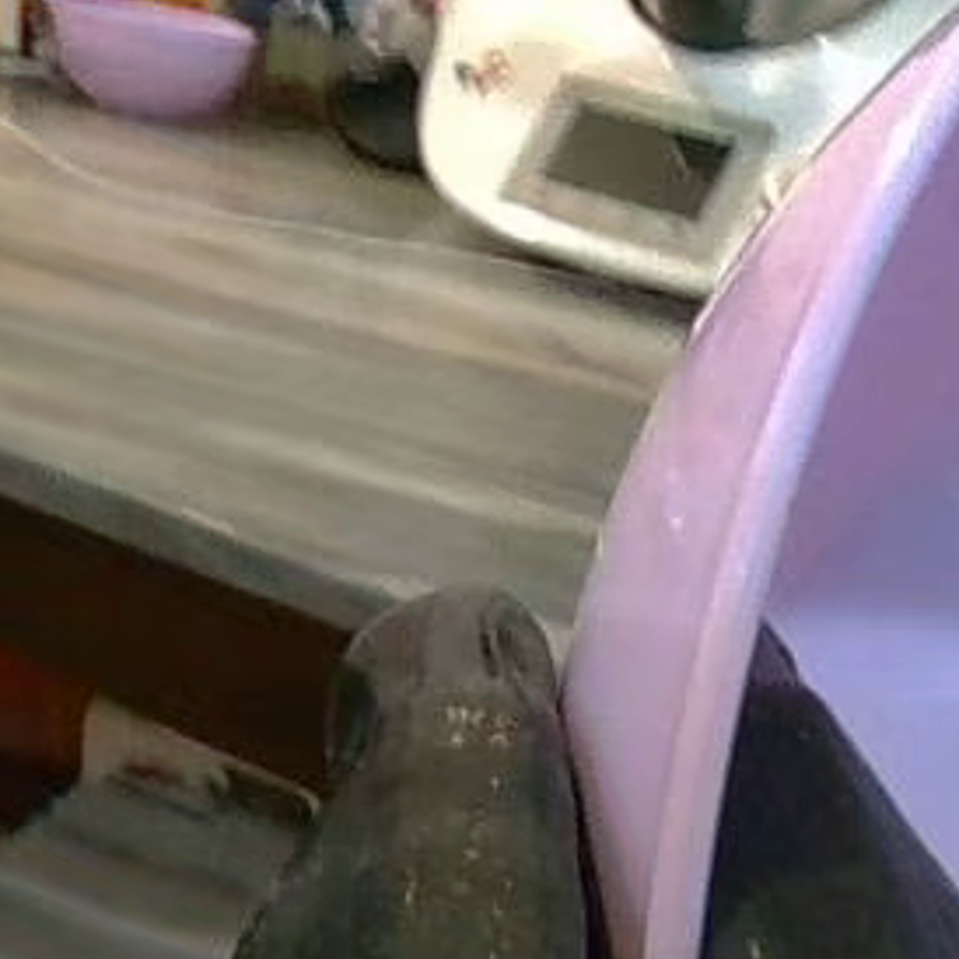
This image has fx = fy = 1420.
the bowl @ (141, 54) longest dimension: 4.9 inches.
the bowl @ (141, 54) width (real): 2.7 inches.
